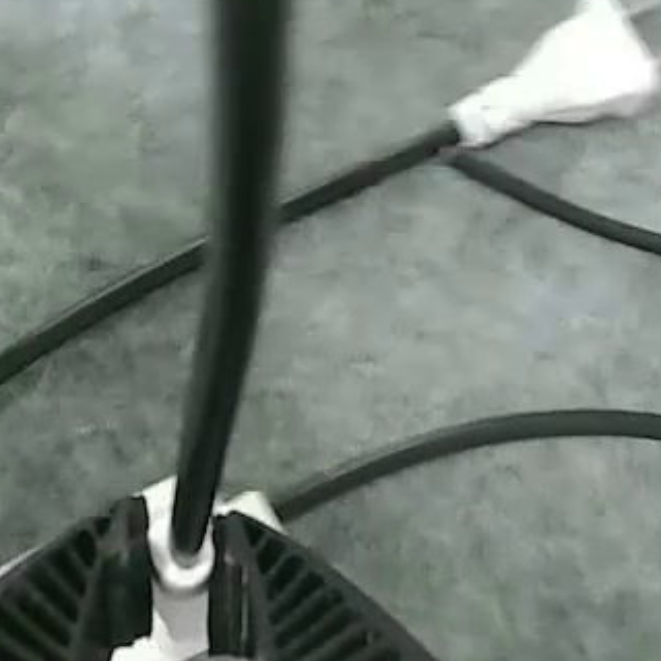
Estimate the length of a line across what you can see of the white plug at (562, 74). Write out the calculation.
Physical span ≈ 2.0 cm
Edges: (537, 44), (599, 119)
Span in pixels = sqrt((599 - 537)^2 + (119 - 44)^2) = 97 px
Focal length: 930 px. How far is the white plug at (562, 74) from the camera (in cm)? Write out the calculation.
Depth = focal length * physical span / span in pixels = 930 * 2.0 / 97 = 19.2 cm
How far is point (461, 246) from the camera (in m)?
0.197
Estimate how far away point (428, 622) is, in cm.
18.2
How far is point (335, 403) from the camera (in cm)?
19.0
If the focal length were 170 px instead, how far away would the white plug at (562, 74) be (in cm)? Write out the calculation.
Depth = focal length * physical span / span in pixels = 170 * 2.0 / 97 = 3.5 cm
